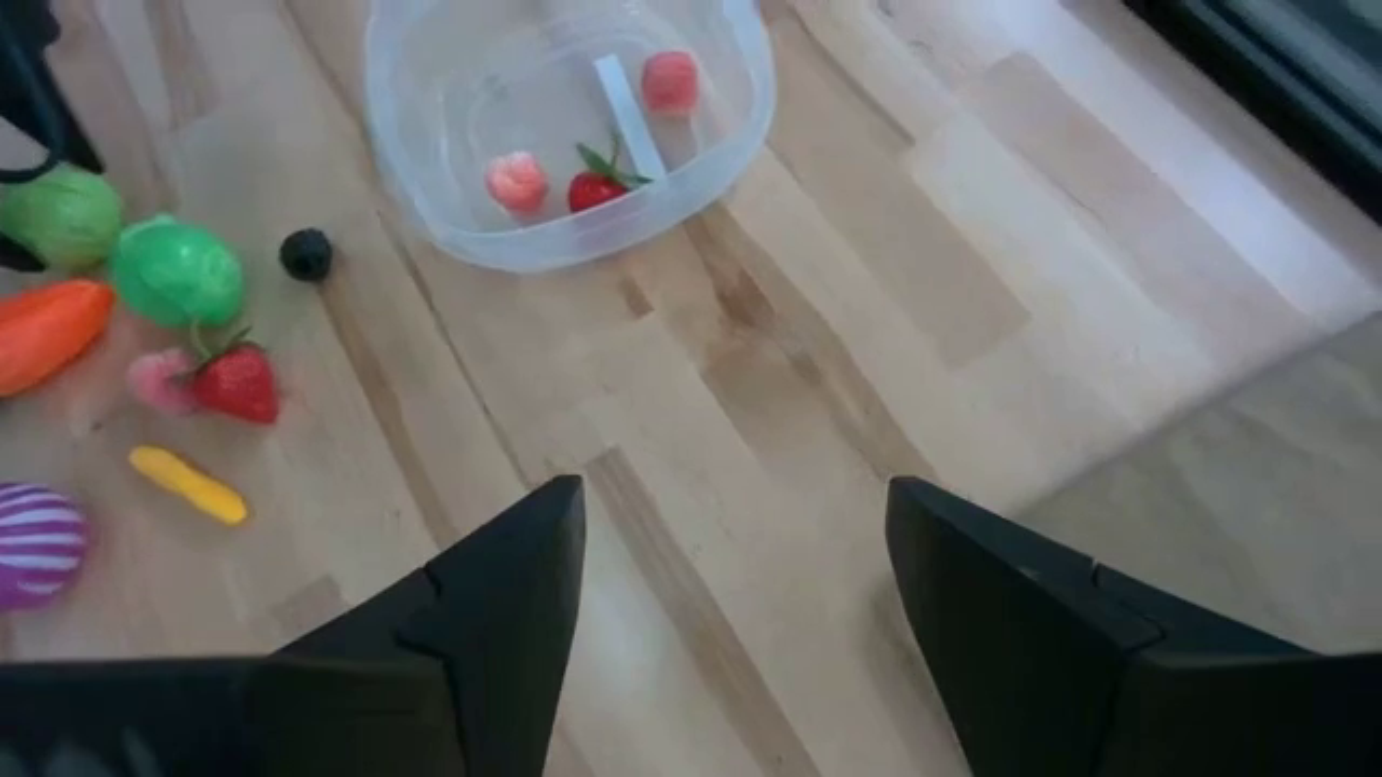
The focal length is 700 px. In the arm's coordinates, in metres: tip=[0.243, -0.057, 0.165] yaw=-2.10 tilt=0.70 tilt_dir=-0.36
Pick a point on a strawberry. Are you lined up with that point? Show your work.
Strawberry: pixel (238, 383)
Going straight down, the gripper lands at: (774, 583)
Gap right in the picture: about -0.226 m
Gap up in the picture: about 0.081 m
Picture right, in the arm's axes = (cos(yaw), sin(yaw)) = (cos(-2.10), sin(-2.10)) = (-0.505, -0.863)
Picture up, in the arm's axes = (-sin(yaw), cos(yaw)) = (0.863, -0.505)
Move = gap right * picture right + gap up * picture up = -0.226 * (-0.505, -0.863) + 0.081 * (0.863, -0.505) = (0.184, 0.154) m
Goal = tip + move = (0.243, -0.057) + (0.184, 0.154) = (0.427, 0.097) m
Length of the move = sqrt(0.184^2 + 0.154^2) = 0.240 m
Lined up (within 0.02 m)? 0.240 >= 0.02, so no
